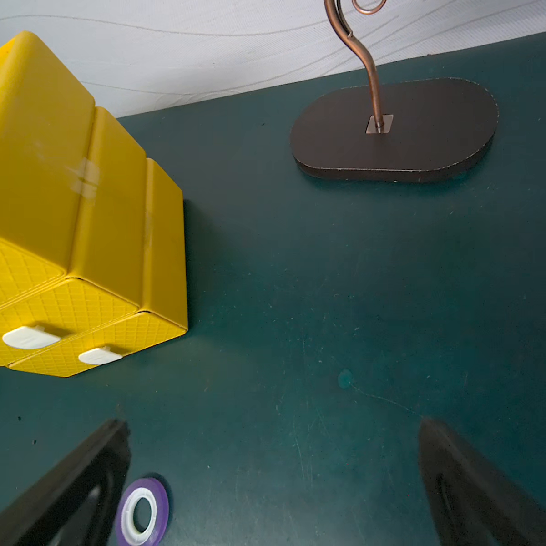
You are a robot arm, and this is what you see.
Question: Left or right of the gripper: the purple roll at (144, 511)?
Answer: Left

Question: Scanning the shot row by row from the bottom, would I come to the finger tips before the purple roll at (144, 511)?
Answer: No

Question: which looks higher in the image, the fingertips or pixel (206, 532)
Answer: The fingertips

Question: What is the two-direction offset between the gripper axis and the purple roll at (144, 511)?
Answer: 4.5 inches to the left, then 9.0 inches down

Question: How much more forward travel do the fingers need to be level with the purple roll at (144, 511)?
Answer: 3.8 inches

